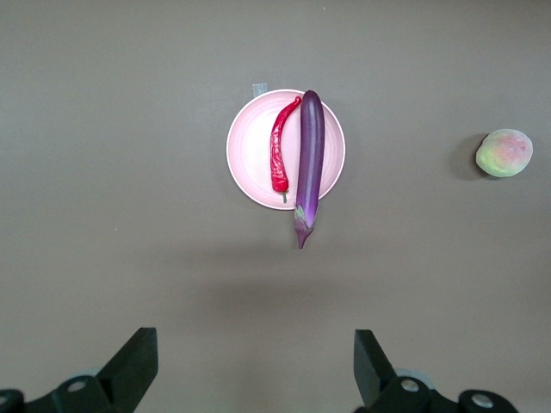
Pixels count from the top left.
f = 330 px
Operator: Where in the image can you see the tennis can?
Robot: no tennis can in view
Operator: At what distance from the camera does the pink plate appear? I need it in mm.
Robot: about 562 mm
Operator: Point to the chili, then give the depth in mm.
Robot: (x=280, y=156), 551 mm
